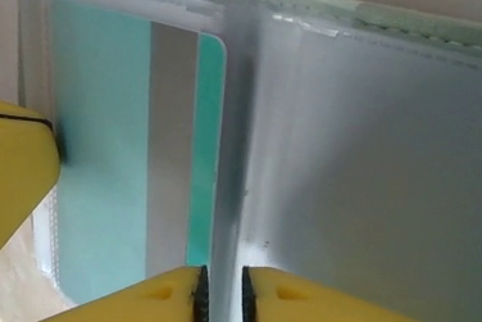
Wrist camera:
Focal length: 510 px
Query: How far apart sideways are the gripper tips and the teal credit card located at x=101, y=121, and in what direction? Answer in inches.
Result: 1.2 inches to the left
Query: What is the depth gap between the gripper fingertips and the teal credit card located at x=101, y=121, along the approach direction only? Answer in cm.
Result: 4.1 centimeters
